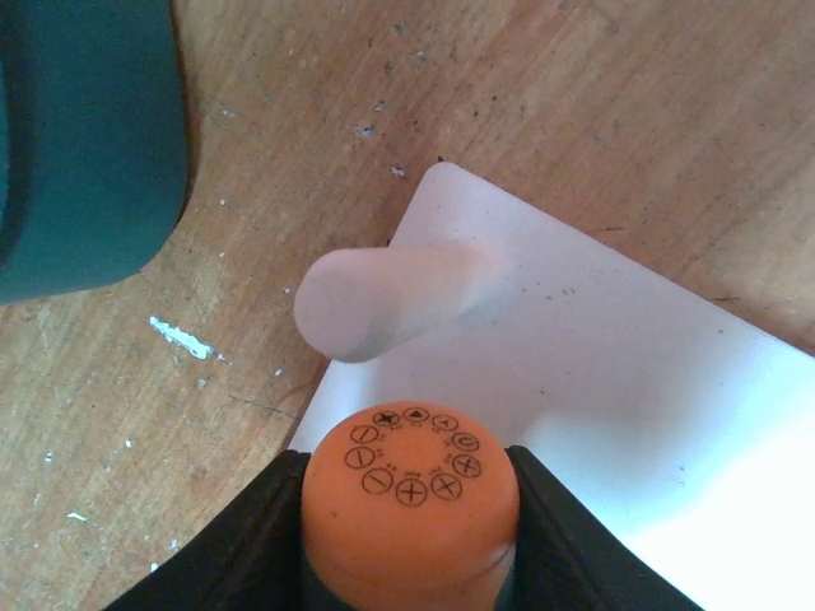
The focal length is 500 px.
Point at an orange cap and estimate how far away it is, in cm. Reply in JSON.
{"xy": [411, 499], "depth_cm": 6.9}
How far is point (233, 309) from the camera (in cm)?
15.3
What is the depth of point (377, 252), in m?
0.062
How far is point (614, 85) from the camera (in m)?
0.108
